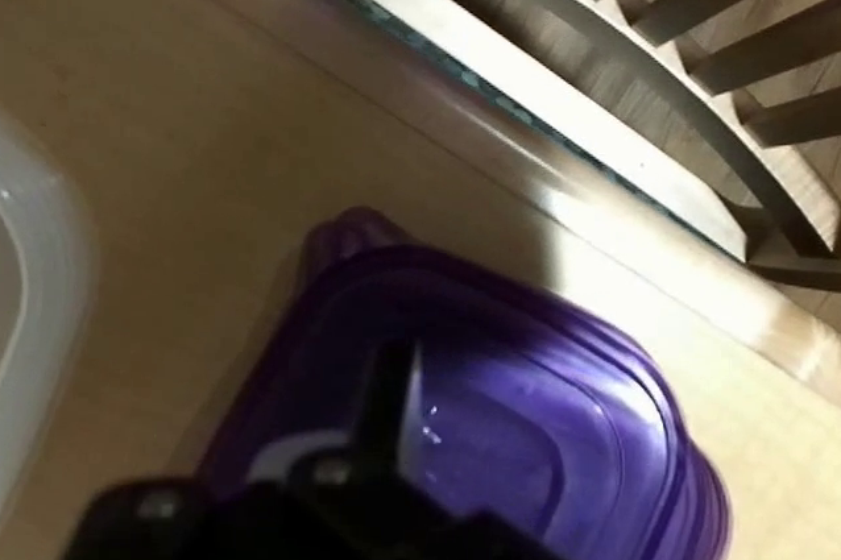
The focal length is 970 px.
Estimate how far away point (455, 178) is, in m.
0.366
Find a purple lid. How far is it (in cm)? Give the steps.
Position in the image: (550, 443)
Edge pixels: (272, 341), (721, 551)
Size in the image = √((721 − 272)² + (551 − 341)²) = 496 px
Actual size ≈ 19.5 cm
Distance = focal length × actual size ÷ size in the image = 970 × 19.5 ÷ 496 = 38.1 cm
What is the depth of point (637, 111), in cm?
108.3
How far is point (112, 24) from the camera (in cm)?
34.5
